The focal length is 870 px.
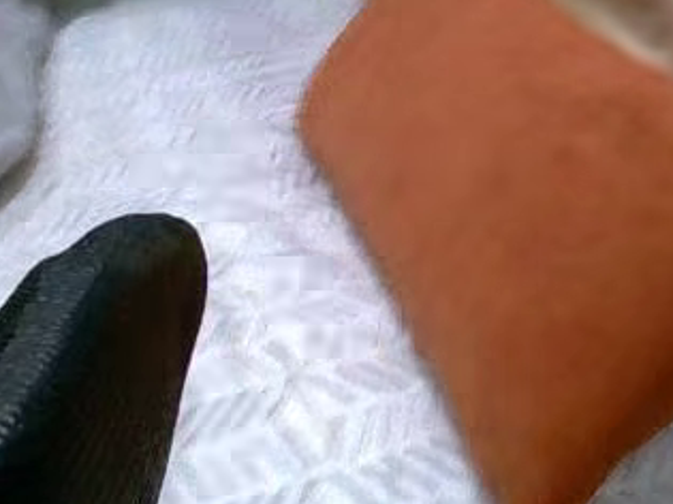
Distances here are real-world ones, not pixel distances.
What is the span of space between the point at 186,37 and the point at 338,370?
0.633 meters

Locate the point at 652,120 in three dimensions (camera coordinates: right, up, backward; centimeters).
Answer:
(16.4, 6.8, -43.5)

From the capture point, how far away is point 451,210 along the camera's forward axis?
1.675 feet

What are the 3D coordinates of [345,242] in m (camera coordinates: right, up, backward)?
(0.007, 0.008, -0.663)

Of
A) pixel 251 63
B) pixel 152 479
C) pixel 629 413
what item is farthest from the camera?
pixel 251 63

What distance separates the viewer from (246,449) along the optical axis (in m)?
0.515

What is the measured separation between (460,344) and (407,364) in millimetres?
79

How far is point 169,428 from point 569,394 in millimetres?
353

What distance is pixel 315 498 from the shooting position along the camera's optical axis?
0.488 metres

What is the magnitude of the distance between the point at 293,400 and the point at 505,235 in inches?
6.65

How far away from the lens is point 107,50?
105.2 cm

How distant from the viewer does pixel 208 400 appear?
1.793 ft

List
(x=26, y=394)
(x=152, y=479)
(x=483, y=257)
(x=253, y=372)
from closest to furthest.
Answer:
(x=26, y=394)
(x=152, y=479)
(x=483, y=257)
(x=253, y=372)

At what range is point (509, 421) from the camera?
44.0 cm

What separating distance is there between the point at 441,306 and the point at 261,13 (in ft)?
2.294

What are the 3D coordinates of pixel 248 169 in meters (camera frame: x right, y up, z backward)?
(-0.077, 0.074, -0.777)

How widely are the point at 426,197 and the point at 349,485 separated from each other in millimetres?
175

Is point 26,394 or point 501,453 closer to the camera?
point 26,394

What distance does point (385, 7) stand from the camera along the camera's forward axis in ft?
2.311

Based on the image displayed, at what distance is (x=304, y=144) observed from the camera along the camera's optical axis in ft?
2.534

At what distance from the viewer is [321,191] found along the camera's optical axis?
730 mm

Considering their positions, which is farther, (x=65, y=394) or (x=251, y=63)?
(x=251, y=63)
